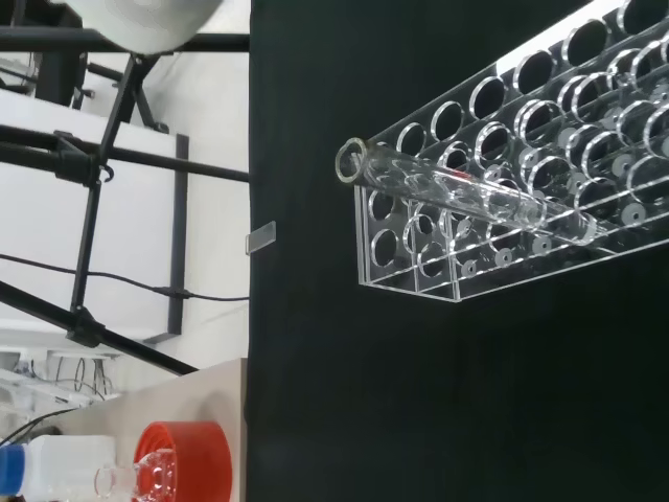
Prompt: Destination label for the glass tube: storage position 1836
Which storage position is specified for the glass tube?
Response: Storage position 1836.

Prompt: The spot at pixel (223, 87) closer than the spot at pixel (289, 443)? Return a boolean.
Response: false

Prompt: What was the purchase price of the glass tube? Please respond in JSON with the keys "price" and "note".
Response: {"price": null, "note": "The purchase price cannot be determined from the photo."}

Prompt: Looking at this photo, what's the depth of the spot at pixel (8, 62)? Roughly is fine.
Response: Approximately 3160 millimetres.

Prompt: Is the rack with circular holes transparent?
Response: Yes, the rack with circular holes is transparent.

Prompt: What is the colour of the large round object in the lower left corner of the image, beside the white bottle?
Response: The large round object is red.

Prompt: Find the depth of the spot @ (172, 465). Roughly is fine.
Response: The depth is 517 millimetres.

